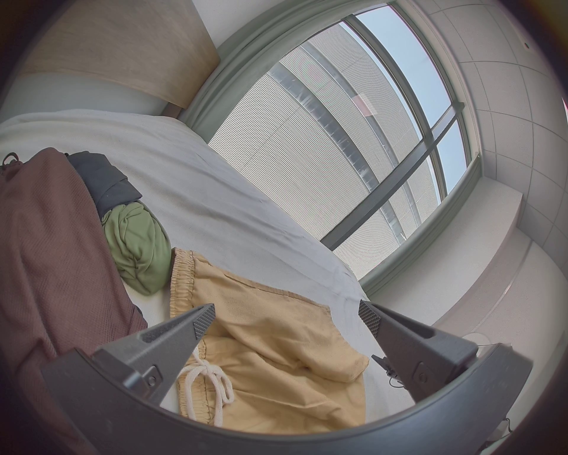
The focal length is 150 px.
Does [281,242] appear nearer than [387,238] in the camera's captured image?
Yes

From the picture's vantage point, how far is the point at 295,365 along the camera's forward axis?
194 millimetres

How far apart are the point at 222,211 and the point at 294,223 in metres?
0.712

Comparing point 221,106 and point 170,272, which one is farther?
point 221,106

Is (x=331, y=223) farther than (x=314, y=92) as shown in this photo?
Yes

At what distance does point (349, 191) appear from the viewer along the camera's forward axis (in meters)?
1.336

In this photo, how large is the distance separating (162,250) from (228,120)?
109.8cm

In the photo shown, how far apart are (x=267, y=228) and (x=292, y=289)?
0.890 feet

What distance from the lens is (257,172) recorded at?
1.126m

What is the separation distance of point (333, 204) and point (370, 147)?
630mm

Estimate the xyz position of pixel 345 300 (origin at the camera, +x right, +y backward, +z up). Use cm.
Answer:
(29.8, -67.4, -35.2)

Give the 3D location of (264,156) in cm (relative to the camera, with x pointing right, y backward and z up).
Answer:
(-14.3, -108.0, 53.2)

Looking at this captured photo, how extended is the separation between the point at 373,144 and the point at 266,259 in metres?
1.386

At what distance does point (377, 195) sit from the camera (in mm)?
1310

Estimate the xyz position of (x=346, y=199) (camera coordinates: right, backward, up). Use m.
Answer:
(0.591, -1.370, 0.268)

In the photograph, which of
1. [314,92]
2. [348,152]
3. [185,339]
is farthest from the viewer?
[348,152]

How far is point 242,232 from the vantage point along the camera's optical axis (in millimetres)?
443

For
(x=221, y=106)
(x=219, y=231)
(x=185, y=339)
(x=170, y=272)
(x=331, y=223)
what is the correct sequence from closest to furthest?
(x=185, y=339) < (x=170, y=272) < (x=219, y=231) < (x=221, y=106) < (x=331, y=223)

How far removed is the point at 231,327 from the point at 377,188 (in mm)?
1631

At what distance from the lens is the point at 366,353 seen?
417 mm

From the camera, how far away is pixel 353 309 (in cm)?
65.9

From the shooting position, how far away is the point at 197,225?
309mm

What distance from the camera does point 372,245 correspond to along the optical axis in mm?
1562
